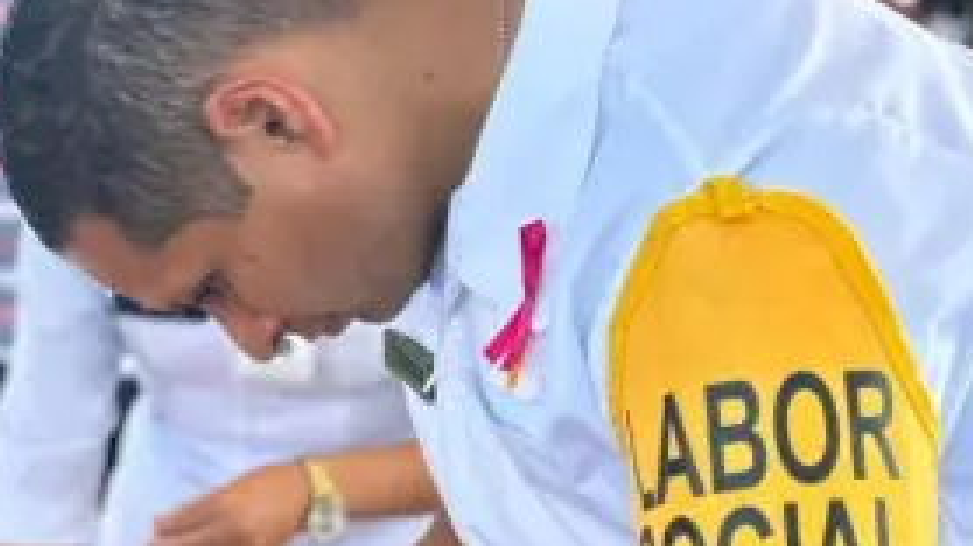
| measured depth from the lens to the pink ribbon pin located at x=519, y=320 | 1.7m. |
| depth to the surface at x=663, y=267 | 1.6m. |
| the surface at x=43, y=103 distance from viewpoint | 1.8m. |
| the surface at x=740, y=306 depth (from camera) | 1.6m. |
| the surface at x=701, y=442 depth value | 1.6m. |
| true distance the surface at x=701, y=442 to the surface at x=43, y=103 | 0.4m. |
